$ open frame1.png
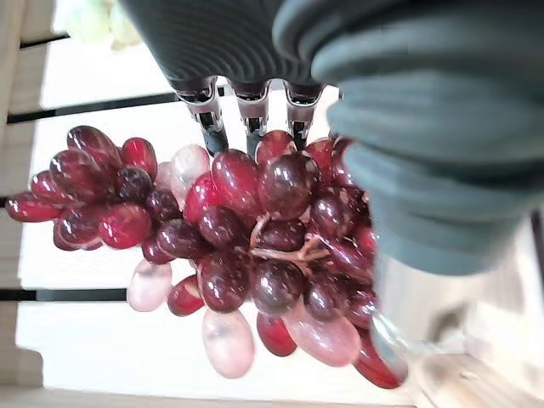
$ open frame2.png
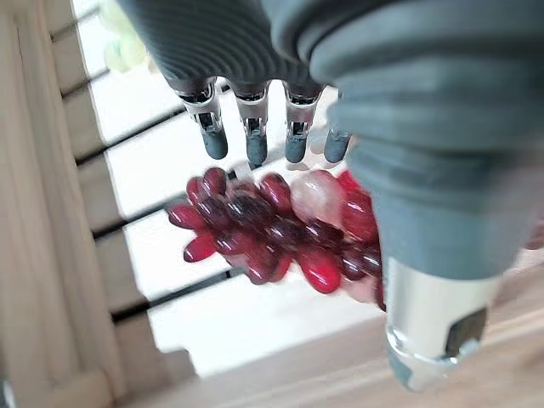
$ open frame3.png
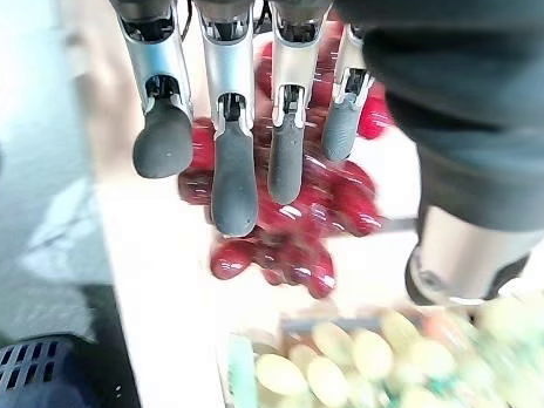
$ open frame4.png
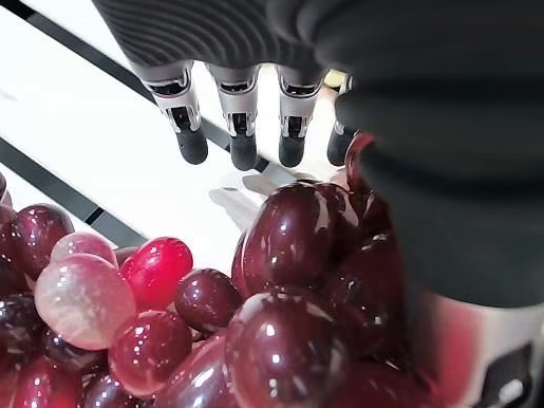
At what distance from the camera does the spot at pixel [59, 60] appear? 21.2 cm
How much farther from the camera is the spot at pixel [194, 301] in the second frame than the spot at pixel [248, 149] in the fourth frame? 6.2 cm
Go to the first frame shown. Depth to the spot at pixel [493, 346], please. 15.6 cm
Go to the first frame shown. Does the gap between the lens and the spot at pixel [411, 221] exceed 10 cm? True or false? false
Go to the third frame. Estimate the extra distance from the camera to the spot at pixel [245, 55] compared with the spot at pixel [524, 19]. 7.8 cm
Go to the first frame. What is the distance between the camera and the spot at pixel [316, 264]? 11.1 cm
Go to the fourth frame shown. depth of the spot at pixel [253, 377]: 5.9 cm
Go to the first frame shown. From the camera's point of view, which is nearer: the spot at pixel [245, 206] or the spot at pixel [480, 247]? the spot at pixel [480, 247]
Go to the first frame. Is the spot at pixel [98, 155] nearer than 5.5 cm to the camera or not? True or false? false
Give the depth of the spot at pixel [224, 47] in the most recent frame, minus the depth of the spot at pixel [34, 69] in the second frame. -16.9 cm
